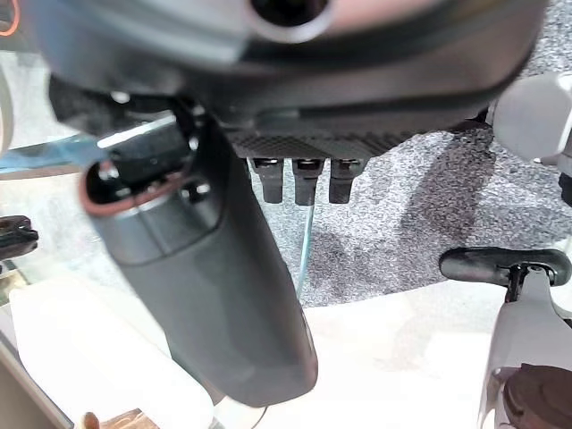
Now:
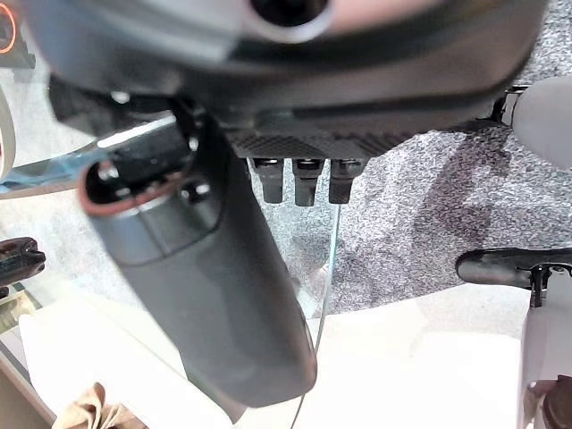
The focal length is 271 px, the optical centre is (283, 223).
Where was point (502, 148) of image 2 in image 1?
[488, 149]
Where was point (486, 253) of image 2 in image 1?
[468, 251]
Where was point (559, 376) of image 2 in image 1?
[523, 364]
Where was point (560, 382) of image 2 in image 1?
[523, 369]
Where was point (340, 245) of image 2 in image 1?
[329, 239]
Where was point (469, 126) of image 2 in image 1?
[459, 126]
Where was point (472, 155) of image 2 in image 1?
[458, 155]
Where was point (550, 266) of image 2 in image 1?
[529, 266]
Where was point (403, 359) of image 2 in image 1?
[386, 352]
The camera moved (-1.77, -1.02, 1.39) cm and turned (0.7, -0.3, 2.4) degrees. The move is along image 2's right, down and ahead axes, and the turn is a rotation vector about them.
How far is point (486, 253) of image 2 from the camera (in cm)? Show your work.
Same point in image 1: (468, 251)
Lens distortion: small
Without the rotation = (468, 251) rotated by (-0.7, 0.3, -2.4) degrees = (471, 247)
Parallax in x = 471 - 486 = -15 px
Pixels from centre = 471 - 283 = 188 px
Depth = (focal length * move right - pixels from centre * move ahead) / parallax = (271 * (-1.77) - 188 * 1.39) / (-15) = (-479.67 - 261.32) / (-15) = -740.99 / (-15) = 49.4 cm
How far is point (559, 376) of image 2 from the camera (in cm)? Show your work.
Same point in image 1: (523, 364)
Lens distortion: too large to triangulate
Depth ≈ 24.4 cm
